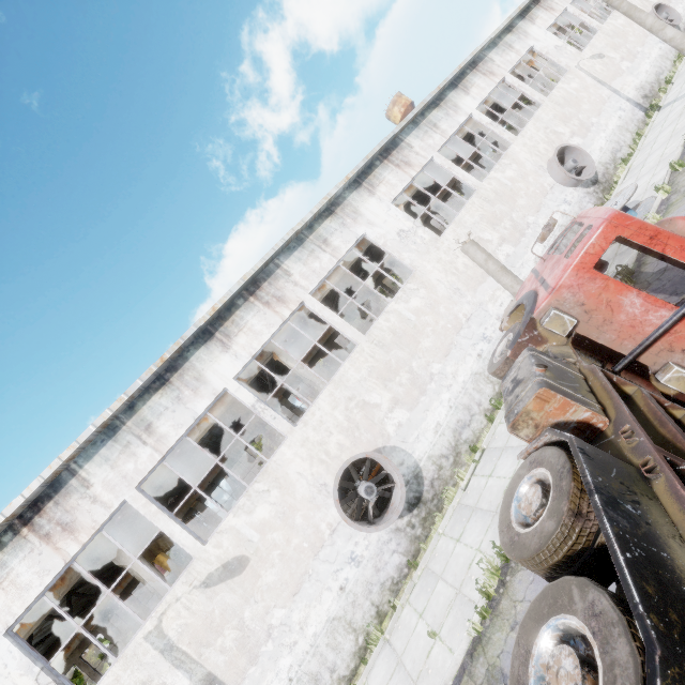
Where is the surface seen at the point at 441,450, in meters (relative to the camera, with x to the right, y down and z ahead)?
(3.38, 3.67, 11.68)

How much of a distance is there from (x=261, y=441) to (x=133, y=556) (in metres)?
25.9

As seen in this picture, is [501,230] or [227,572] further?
[501,230]

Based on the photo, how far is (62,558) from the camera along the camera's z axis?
29.9 feet

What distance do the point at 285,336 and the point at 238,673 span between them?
10845 millimetres

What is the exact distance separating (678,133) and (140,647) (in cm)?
2626

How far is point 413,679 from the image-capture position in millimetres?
7383

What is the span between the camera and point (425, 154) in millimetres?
16031

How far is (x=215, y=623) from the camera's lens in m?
9.20

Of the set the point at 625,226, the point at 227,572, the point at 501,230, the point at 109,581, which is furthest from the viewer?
the point at 109,581

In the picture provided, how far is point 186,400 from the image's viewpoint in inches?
428

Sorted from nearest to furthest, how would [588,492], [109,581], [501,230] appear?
[588,492] < [501,230] < [109,581]

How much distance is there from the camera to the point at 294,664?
9188 mm

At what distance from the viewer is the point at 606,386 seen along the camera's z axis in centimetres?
453

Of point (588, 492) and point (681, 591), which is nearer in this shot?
point (681, 591)

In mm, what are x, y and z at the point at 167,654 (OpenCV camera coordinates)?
(-4515, 8049, 8836)

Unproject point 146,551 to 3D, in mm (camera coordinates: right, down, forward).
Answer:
(-7840, 8353, 13672)

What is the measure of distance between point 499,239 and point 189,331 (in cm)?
1320

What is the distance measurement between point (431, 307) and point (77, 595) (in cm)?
2401

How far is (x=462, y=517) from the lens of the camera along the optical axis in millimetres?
9773

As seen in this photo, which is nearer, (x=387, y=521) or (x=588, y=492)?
(x=588, y=492)

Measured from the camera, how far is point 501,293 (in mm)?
14164

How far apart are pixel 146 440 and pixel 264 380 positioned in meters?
11.5
